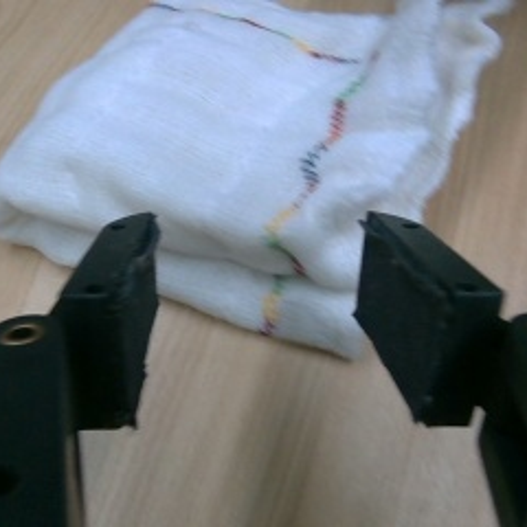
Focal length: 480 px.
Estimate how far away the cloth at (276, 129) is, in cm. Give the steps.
Real span ≈ 12.9 cm
Opposite edges: (87, 63), (435, 185)
Span in pixels = √((435 - 87)² + (185 - 63)²) = 369 px
Depth = focal length · real span / span in pixels = 480 · 12.9 / 369 = 16.8 cm
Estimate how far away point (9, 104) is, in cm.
21.5
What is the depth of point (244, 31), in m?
0.181
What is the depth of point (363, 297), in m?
0.104
